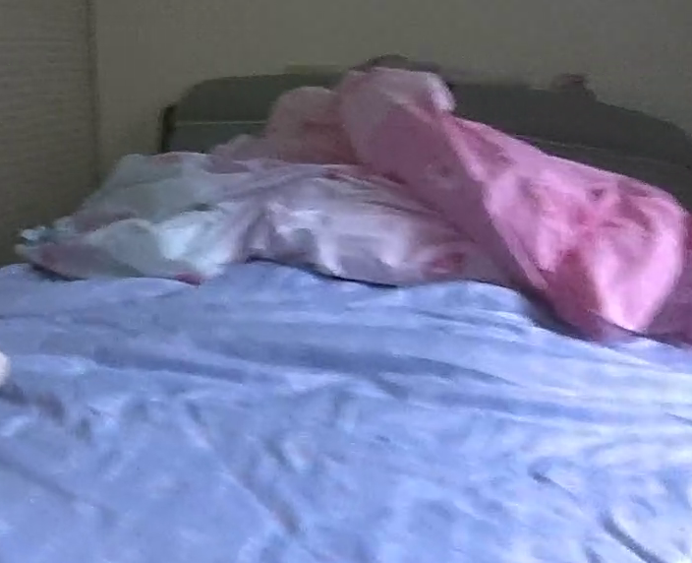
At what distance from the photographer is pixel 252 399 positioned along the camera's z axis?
60.0cm

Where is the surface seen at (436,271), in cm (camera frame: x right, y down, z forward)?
(13.2, -1.8, 87.5)

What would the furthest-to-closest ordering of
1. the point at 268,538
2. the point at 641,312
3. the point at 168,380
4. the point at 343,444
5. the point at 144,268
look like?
the point at 144,268 → the point at 641,312 → the point at 168,380 → the point at 343,444 → the point at 268,538

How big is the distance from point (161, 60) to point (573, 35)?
149.0cm

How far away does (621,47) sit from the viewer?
6.184 ft

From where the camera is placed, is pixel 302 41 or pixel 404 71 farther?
pixel 302 41

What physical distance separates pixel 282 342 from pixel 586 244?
46.7 centimetres

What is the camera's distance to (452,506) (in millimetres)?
462

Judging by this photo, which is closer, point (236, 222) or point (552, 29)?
point (236, 222)

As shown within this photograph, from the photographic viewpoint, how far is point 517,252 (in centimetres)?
82.1

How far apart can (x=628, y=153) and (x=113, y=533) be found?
1874 millimetres

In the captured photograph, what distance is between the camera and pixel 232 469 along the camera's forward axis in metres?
0.48

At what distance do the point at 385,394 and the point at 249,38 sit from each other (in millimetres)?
1827

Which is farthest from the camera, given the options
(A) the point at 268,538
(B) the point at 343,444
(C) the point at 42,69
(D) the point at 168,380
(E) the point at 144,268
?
(C) the point at 42,69

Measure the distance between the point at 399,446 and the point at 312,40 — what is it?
1848 mm

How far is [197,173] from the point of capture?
1.05 meters

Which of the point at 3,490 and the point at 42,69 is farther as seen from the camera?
the point at 42,69

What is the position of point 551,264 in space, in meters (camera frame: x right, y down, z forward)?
(0.290, -0.036, 0.823)

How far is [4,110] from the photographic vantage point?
170.3 centimetres

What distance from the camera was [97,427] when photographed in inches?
20.63

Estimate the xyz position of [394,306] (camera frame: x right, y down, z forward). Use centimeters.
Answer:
(6.1, 3.0, 75.9)

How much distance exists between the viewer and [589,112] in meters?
1.86

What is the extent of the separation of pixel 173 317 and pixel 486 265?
442mm
